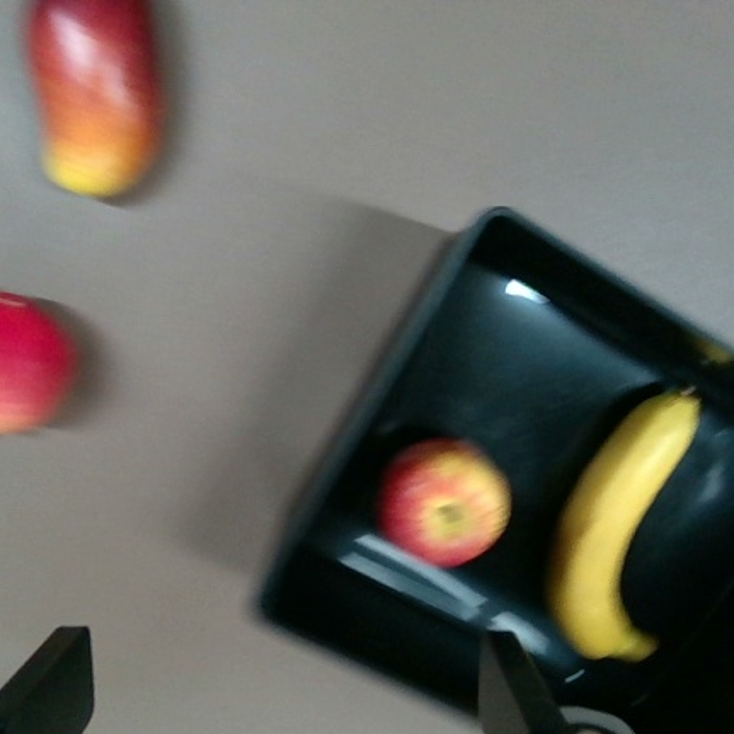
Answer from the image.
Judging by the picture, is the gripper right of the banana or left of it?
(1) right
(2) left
(2) left
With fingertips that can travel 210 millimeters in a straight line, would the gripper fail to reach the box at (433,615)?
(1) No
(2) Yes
(2) Yes
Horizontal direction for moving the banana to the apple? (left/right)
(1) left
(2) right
(1) left
